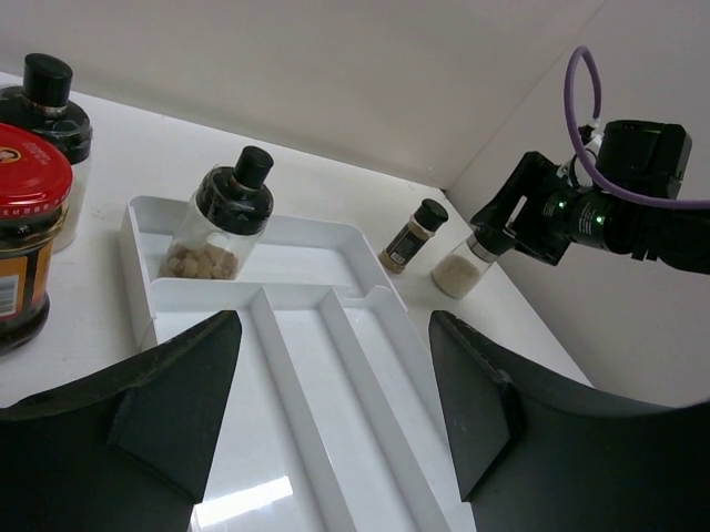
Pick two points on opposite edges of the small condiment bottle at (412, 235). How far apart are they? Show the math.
True size ~ 3.5 cm
Opposite edges: (402, 227), (423, 244)
Size in pixels = sqrt((423 - 402)**2 + (244 - 227)**2) = 27 px
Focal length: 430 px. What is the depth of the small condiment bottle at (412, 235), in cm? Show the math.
Distance = focal length * true size / size in pixels = 430 * 3.5 / 27 = 55.7 cm
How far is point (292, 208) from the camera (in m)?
0.571
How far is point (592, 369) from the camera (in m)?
0.746
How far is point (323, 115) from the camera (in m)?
0.708
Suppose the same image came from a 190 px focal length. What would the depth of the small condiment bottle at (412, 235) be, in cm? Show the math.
Distance = focal length * true size / size in pixels = 190 * 3.5 / 27 = 24.6 cm
